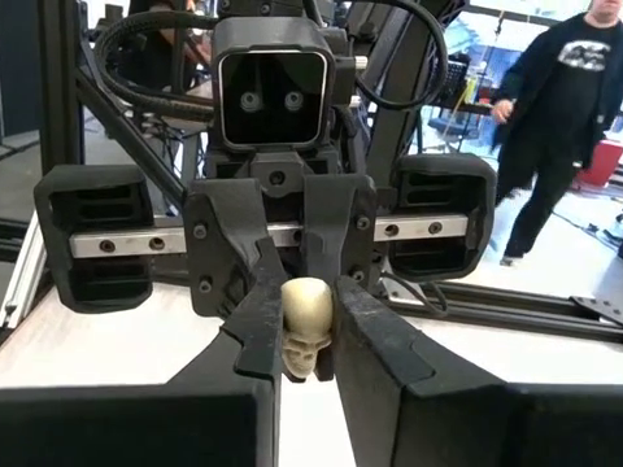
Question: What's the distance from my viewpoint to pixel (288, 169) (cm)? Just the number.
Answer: 17.7

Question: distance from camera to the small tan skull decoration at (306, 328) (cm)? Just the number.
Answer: 9.9

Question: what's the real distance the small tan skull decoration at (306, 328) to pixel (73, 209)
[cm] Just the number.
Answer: 12.1

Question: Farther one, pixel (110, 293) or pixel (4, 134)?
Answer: pixel (4, 134)

